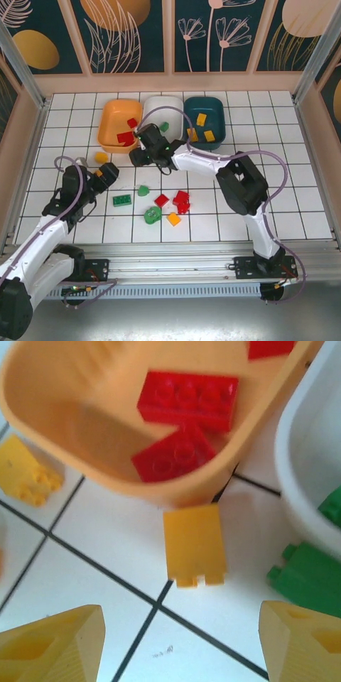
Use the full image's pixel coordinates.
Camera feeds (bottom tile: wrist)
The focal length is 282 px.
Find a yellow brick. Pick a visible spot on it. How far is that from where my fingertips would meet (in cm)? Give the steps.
Where the fingertips would meet: pixel (180, 617), depth: about 9.3 cm
Yellow brick: pixel (193, 545), depth: about 15.2 cm
Ahead = object depth - fingertip depth = 15.2 - 9.3 = 5.9 cm
Right of the fingertips: about 0.9 cm
Down from the fingertips: about -1.8 cm
Straight-line distance = sqrt(ahead^2 + right^2 + down^2) = sqrt(5.9^2 + 0.9^2 + (-1.8)^2) = 6.2 cm
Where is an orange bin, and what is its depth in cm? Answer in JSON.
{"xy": [53, 419], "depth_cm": 20.7}
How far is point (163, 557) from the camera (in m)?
0.186
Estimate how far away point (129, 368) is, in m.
0.232
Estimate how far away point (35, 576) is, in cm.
20.3
